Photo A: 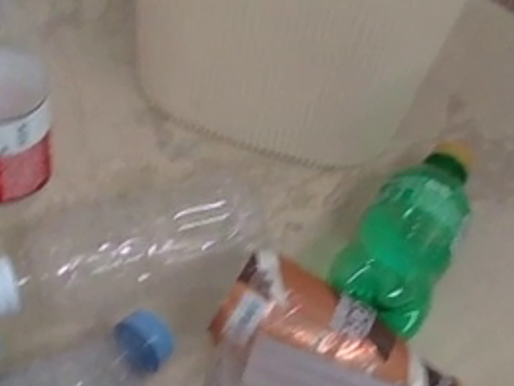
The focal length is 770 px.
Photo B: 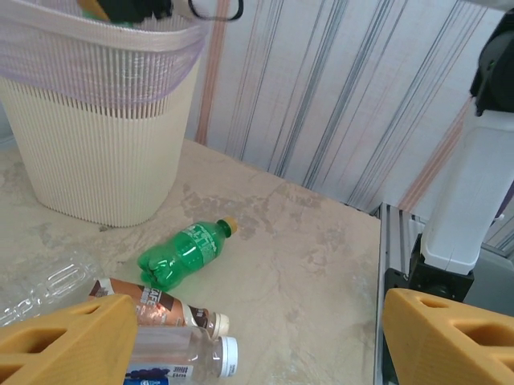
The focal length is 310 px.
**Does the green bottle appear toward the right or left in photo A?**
right

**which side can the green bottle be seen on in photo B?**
left

